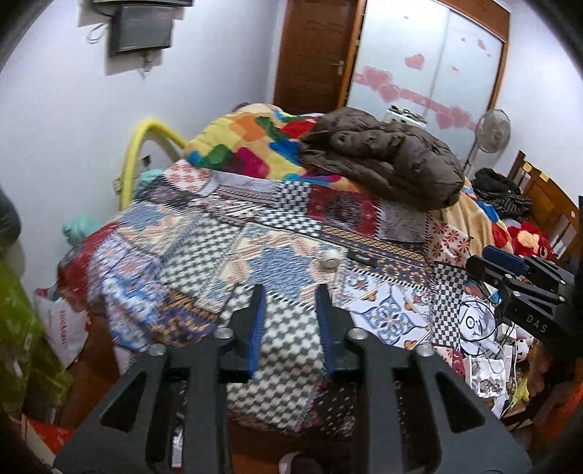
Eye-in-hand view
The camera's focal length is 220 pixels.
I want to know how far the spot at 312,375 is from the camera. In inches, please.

12.5 inches from the camera.

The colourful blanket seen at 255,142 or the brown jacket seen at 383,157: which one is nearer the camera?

The brown jacket sits closer.

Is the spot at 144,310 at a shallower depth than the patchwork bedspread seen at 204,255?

Yes.

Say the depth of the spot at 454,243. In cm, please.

It's about 50.3 centimeters away.

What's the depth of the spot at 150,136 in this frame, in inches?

Looks like 42.4 inches.

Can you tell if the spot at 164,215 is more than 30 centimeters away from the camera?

Yes.

